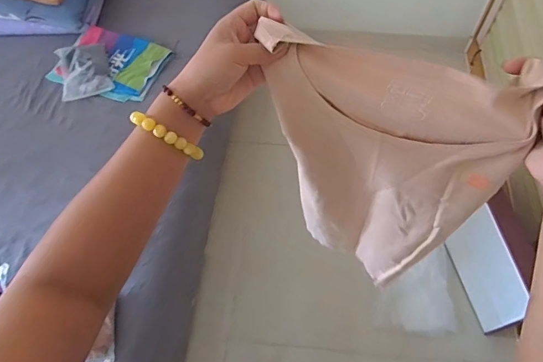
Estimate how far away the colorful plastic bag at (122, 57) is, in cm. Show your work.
Edges: (45, 76), (172, 52)
True size ≈ 47.5 cm
Apparent size = √((172 - 45)² + (76 - 52)²) = 129 px
Focal length ≈ 400 px
Distance from the camera = focal length · true size / apparent size = 400 · 47.5 / 129 = 147.3 cm
